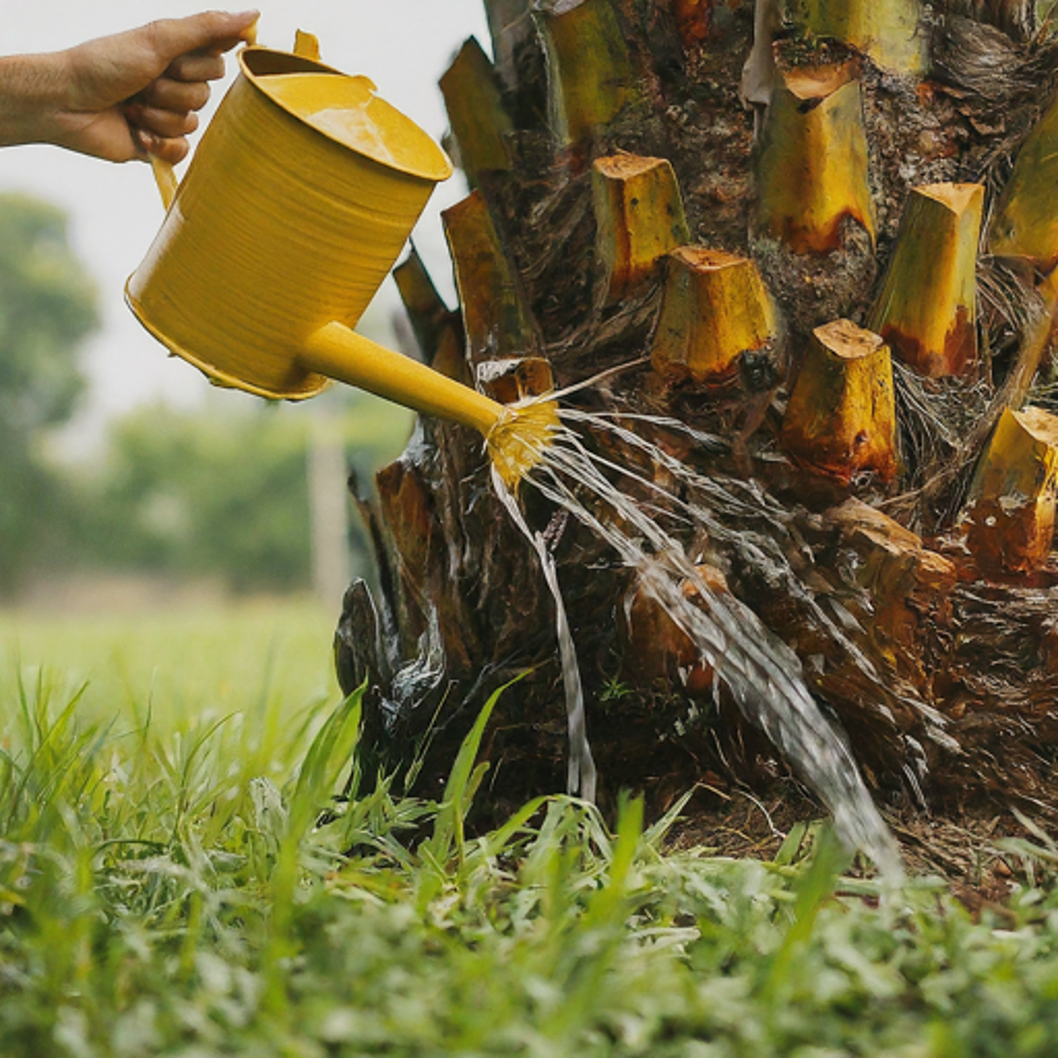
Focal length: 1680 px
Does the cut frond stump seen at <935, 282> stretch wider than 8 cm?
A) No
B) Yes
Answer: A
How long would the cut frond stump seen at <935, 282> be if I held it up to a ruler?
A) 20 cm
B) 13 cm
C) 32 cm
D) 51 cm
Answer: B
What's the overall length of the metal rim of watering can seen at <321, 67>?
A) 32 cm
B) 8 cm
C) 4 cm
D) 16 cm
Answer: D
Tell me the distance from the viewpoint to the metal rim of watering can seen at <321, 67>.
A) 44 cm
B) 70 cm
C) 112 cm
Answer: C
